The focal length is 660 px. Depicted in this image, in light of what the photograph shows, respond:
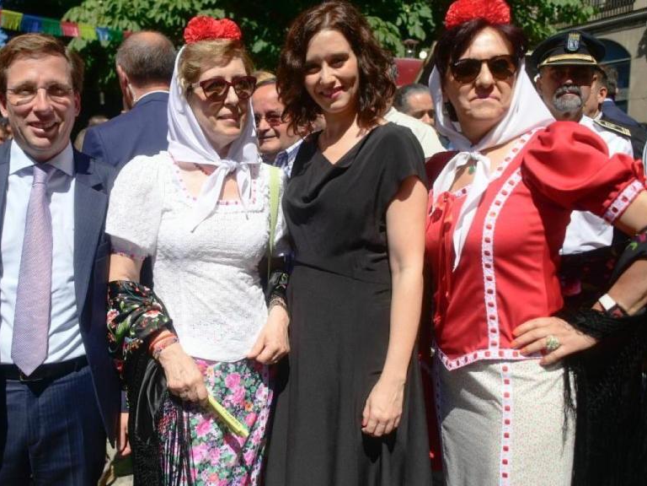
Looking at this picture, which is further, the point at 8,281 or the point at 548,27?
the point at 548,27

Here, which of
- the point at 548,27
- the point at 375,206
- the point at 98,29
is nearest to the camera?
the point at 375,206

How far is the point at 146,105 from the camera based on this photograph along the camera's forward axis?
330cm

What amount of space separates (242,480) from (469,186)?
1.20 m

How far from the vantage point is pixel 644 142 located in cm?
450

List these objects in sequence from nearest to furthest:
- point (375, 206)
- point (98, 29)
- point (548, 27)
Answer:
point (375, 206) < point (98, 29) < point (548, 27)

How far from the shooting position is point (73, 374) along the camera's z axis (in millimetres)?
2143

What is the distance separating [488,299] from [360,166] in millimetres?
553

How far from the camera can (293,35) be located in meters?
2.17

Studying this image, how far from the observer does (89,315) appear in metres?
2.10

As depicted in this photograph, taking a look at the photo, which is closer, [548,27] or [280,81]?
[280,81]

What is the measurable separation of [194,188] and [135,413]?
76 cm

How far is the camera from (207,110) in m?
2.16

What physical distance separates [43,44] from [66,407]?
1.20 metres

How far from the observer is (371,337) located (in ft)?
6.75

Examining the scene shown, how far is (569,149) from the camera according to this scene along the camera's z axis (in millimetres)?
1910

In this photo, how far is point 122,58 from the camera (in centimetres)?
353

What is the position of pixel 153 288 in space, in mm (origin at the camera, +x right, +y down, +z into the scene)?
(-579, 154, 2213)

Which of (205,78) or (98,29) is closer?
(205,78)

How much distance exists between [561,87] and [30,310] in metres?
3.35

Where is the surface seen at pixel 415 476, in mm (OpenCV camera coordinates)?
(280, 712, 2034)

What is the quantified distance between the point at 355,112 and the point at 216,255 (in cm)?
65

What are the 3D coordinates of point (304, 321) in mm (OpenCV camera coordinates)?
(-62, 254, 2120)
